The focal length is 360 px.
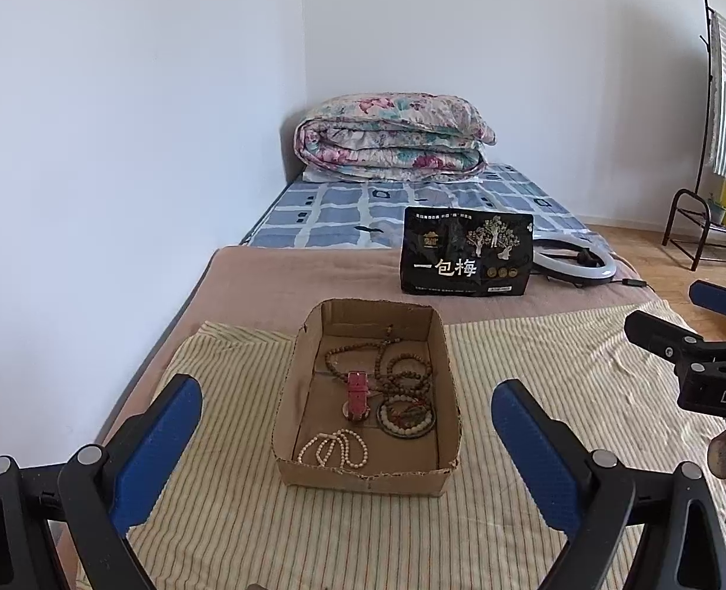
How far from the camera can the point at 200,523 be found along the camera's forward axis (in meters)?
0.281

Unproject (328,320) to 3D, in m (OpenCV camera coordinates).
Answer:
(-0.049, 0.036, 0.518)

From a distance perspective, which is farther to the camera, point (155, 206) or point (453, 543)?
point (155, 206)

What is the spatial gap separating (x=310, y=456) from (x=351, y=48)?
1706 mm

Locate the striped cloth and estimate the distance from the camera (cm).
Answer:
(400, 555), 26.9 cm

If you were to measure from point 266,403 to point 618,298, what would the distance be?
680 mm

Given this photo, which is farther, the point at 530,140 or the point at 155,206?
the point at 530,140

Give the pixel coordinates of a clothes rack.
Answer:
(707,113)

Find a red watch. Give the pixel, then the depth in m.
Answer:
(357, 396), 0.373 m

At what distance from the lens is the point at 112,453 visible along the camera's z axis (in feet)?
0.226

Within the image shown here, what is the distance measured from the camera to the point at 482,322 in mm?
555

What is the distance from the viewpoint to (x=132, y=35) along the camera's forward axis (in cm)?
33.7

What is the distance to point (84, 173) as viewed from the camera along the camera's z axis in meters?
0.321

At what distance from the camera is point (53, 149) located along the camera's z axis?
0.853 ft

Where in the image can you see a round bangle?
[408,419]

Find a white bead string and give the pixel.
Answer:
[336,450]

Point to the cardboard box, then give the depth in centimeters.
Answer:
[295, 472], 29.8 centimeters

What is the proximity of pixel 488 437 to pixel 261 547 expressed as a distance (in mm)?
269

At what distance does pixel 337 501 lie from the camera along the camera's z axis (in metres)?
0.318

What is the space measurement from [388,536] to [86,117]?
56.5 centimetres

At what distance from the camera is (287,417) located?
1.183ft

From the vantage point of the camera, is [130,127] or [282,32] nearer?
[130,127]

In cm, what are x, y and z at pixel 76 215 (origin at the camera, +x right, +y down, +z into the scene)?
(-33.4, -9.0, 31.9)
